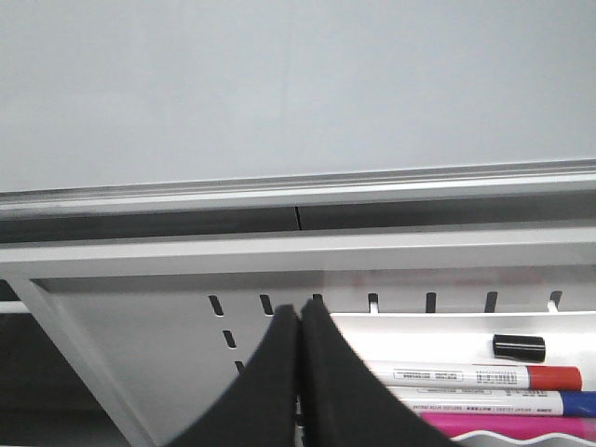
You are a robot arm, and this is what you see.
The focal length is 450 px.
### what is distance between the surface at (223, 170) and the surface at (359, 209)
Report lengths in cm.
8.6 cm

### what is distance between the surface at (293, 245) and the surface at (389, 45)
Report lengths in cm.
13.8 cm

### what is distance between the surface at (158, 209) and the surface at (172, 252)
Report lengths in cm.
3.5 cm

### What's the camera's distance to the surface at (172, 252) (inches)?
12.3 in

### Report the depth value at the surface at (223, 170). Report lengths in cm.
27.3 cm

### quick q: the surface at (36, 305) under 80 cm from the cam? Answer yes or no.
Yes

